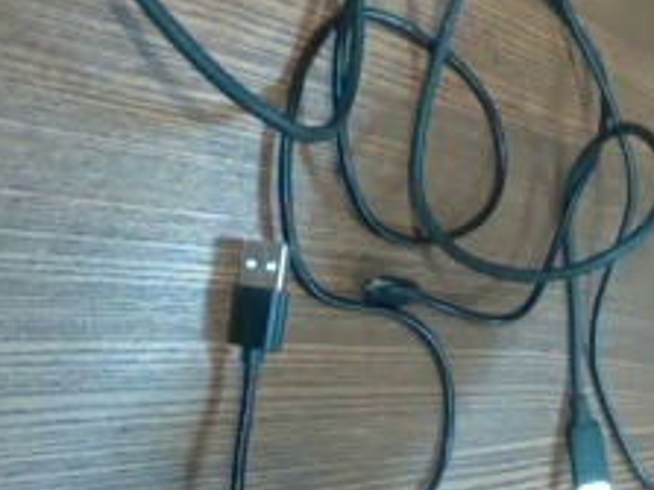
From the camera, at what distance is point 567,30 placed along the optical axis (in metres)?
0.370

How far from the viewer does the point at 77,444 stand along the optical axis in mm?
228

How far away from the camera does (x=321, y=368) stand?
0.282 meters

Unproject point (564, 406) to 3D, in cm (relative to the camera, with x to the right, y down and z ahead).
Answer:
(9.7, 6.6, 37.9)

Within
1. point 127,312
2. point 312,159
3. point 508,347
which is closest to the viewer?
point 127,312

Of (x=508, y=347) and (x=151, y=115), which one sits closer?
(x=151, y=115)

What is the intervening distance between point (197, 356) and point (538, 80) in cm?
18.0

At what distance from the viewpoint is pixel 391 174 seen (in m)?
0.301

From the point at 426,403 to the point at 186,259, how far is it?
10.9cm

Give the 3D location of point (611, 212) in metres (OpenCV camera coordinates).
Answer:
(0.123, -0.014, 0.400)

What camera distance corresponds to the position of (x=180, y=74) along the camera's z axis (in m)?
0.245

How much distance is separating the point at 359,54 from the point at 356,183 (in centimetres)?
3.8

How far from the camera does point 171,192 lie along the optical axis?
244 mm

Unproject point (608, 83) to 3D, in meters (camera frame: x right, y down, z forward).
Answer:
(0.119, -0.068, 0.394)

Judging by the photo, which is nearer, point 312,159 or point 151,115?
point 151,115

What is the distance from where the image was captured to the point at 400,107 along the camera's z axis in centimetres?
30.2

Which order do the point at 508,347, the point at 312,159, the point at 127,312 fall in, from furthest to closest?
the point at 508,347
the point at 312,159
the point at 127,312

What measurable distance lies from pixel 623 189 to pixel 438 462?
0.516 ft

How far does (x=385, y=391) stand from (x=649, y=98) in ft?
0.677

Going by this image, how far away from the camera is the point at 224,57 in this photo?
25.4cm

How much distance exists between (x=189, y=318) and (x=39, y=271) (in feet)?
0.140

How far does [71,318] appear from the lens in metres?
0.226
